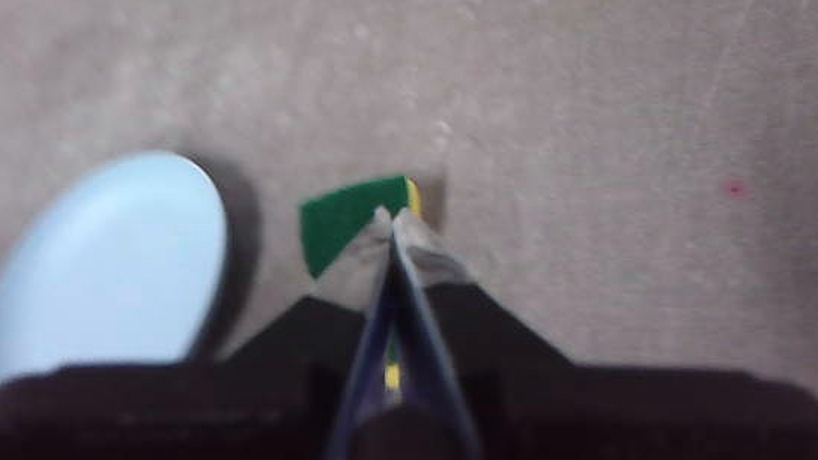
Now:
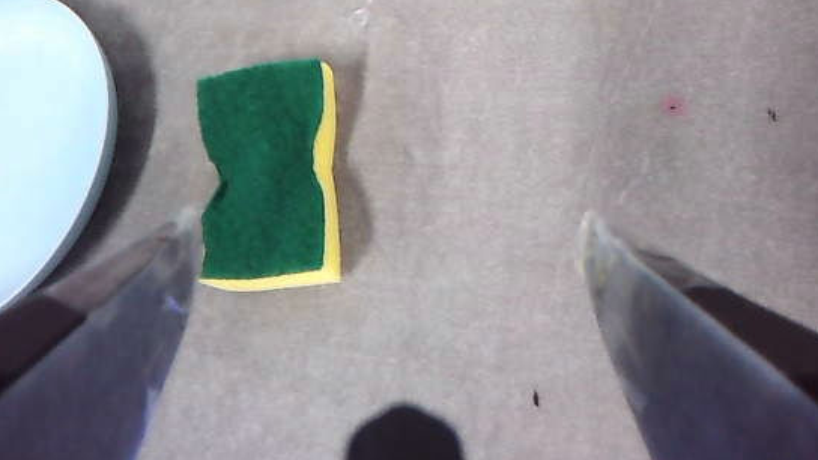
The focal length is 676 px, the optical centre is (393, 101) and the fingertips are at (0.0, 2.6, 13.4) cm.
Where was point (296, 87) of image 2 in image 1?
[384, 199]
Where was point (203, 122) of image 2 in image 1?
[304, 241]
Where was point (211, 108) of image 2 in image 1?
[311, 227]
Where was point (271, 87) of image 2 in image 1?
[363, 202]
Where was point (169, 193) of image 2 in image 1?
[272, 314]
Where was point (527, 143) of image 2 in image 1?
[600, 237]
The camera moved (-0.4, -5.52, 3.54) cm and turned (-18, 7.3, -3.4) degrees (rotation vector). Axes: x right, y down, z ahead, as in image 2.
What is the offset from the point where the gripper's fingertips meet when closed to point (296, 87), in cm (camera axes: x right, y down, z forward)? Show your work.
In image 1: (384, 199)
Lens distortion: small
With the camera's turn undone = (384, 199) rotated by (18, -7.3, 3.4) degrees = (297, -19)
Shift in y = -19 - 87 = -106 px
Pixels from centre = -19 - 101 = -120 px
Depth = (focal length * move down - pixels from centre * move ahead) / shift = (676 * (-5.52) - (-120) * 3.54) / (-106) = (-3731.52 - (-424.8)) / (-106) = -3306.72 / (-106) = 31.2 cm
Right of the camera = (x - centre x) * depth / focal length = (296 - 393) * 31.2 / 676 = -4.5 cm
Down from the camera = (y - centre y) * depth / focal length = (87 - 101) * 31.2 / 676 = -0.6 cm
Offset = (right, down, depth) - fingertips = (-4.5, -0.6, 31.2) - (0.0, 2.6, 13.4) = (-4.5, -3.2, 17.8) cm
Between the fingers? no
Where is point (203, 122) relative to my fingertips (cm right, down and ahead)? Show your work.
In image 1: (304, 241)
Lens distortion: small
With the camera's turn undone = (304, 241) rotated by (18, -7.3, 3.4) degrees = (214, 19)
Shift in y = 19 - 122 = -103 px
Pixels from centre = 19 - 101 = -82 px
Depth = (focal length * move down - pixels from centre * move ahead) / shift = (676 * (-5.52) - (-82) * 3.54) / (-103) = (-3731.52 - (-290.28)) / (-103) = -3441.24 / (-103) = 33.4 cm
Right of the camera = (x - centre x) * depth / focal length = (203 - 393) * 33.4 / 676 = -9.4 cm
Down from the camera = (y - centre y) * depth / focal length = (122 - 101) * 33.4 / 676 = 1.0 cm
Offset = (right, down, depth) - fingertips = (-9.4, 1.0, 33.4) - (0.0, 2.6, 13.4) = (-9.4, -1.6, 20.0) cm
Between the fingers? no
